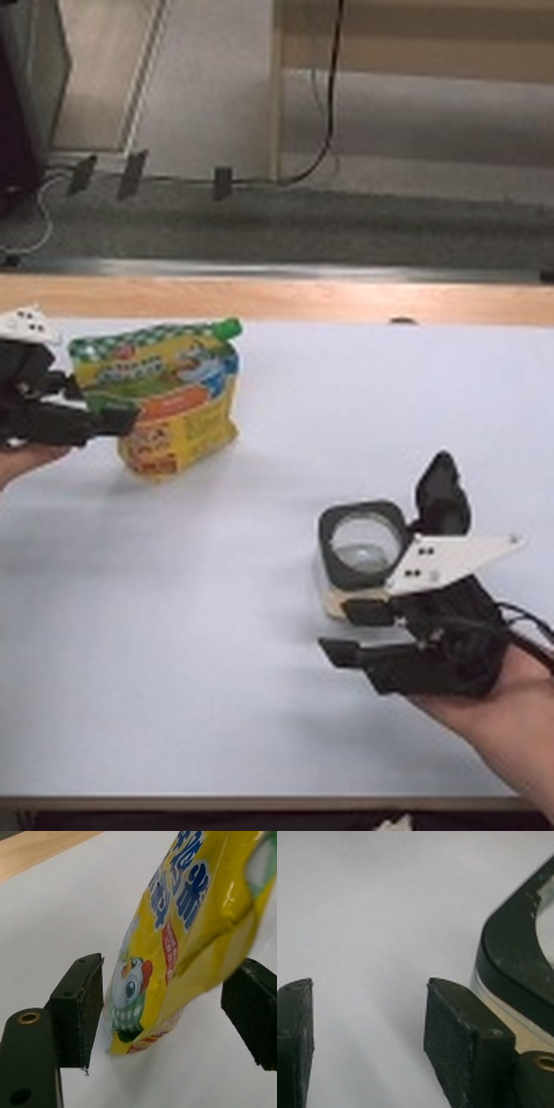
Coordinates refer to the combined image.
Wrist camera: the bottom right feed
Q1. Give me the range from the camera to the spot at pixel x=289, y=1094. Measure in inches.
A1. 3 inches

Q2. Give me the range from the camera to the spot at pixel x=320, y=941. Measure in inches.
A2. 9 inches

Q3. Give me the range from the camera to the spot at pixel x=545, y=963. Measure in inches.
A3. 4 inches

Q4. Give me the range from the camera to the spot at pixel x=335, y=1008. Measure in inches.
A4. 8 inches

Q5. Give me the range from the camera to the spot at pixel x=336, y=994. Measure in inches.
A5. 8 inches

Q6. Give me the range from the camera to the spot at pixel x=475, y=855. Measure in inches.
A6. 10 inches

